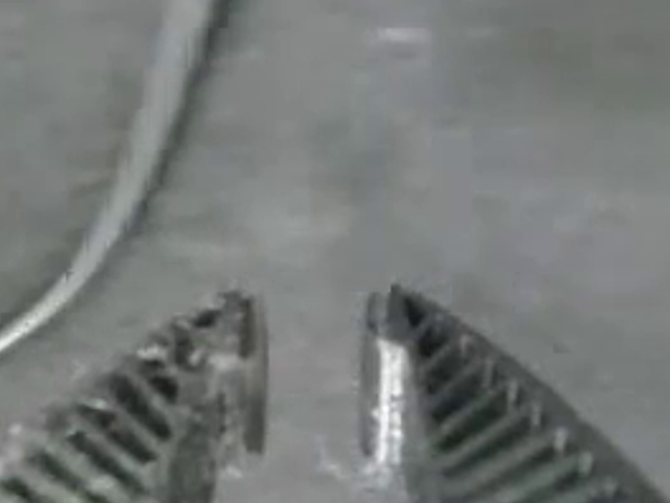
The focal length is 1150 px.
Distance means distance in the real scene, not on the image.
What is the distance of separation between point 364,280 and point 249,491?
0.046 m

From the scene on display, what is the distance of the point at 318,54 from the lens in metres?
0.149

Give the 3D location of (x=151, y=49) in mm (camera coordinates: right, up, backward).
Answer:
(-24, 26, -150)

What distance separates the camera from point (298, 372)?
6.98 inches

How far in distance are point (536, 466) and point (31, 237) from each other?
92 mm

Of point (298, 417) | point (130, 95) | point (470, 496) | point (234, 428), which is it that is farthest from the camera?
point (298, 417)

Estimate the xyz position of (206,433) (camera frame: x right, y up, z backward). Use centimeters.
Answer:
(-1.3, -1.8, -11.5)

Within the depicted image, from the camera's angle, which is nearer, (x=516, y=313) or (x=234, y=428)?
(x=234, y=428)

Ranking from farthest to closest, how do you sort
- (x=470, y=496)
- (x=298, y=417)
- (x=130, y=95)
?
1. (x=298, y=417)
2. (x=130, y=95)
3. (x=470, y=496)

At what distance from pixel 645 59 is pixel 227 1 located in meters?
0.055

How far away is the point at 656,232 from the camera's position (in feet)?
0.531

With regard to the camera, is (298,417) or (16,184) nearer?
(16,184)

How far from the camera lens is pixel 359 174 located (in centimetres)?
15.8

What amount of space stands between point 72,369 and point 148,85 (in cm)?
5.1

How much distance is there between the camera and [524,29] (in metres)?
0.146

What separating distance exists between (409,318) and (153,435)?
3.3 cm

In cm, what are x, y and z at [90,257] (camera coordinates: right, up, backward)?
(-3.5, -0.1, -16.6)

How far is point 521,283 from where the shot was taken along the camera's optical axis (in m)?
0.167

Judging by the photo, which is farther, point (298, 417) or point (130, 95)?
point (298, 417)

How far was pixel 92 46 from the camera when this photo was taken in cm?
15.0

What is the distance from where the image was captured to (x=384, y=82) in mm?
151

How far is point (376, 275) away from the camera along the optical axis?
0.167 m

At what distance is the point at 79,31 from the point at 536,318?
3.03 inches
